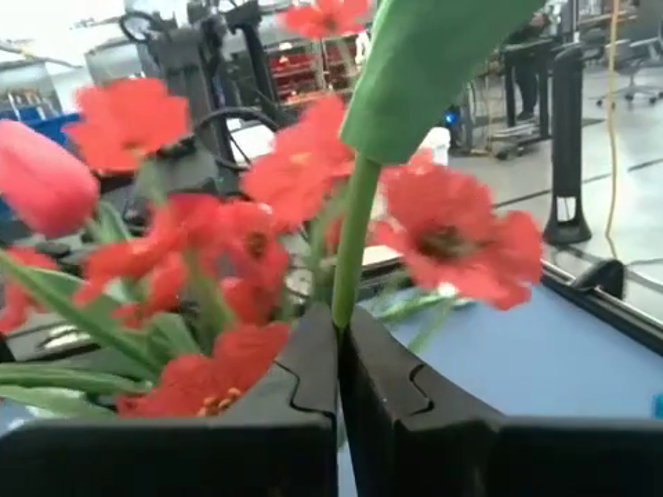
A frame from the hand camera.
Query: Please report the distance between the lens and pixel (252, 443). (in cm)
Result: 3.3 centimeters.
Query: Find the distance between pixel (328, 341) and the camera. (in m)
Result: 0.083 meters.
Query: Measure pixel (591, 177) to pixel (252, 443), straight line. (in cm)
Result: 388.4 centimeters.
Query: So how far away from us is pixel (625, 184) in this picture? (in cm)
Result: 325.9 centimeters.
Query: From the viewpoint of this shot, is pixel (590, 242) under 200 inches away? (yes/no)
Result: Yes.
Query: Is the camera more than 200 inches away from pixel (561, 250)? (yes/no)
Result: No.
